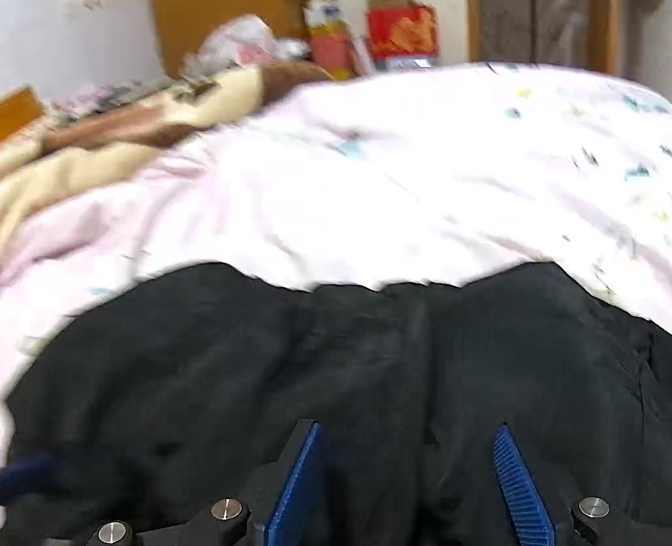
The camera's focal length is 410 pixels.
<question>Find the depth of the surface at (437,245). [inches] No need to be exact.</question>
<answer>It's roughly 13 inches from the lens.</answer>
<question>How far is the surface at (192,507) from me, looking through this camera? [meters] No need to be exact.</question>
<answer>Looks like 0.13 meters.</answer>
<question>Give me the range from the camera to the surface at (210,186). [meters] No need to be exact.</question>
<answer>It's roughly 0.56 meters from the lens.</answer>
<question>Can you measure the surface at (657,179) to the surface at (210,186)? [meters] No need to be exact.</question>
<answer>It's about 0.57 meters.</answer>
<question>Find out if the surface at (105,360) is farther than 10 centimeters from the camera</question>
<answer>Yes.</answer>
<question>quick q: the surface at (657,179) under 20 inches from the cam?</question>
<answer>Yes.</answer>
